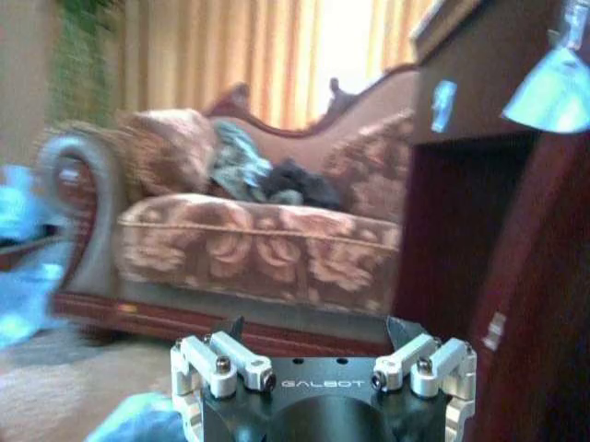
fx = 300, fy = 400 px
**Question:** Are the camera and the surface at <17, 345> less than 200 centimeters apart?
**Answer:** Yes.

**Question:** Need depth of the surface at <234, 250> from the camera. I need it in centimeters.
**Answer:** Approximately 95.7 centimeters.

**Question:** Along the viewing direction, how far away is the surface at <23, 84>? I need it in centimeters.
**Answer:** Looks like 233.2 centimeters.

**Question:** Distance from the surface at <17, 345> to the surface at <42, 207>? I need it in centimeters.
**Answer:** ~59.7 centimeters

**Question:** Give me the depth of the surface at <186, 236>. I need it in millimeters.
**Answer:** It's roughly 967 millimeters from the lens.

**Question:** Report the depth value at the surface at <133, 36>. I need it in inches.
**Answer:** 95.5 inches, roughly.

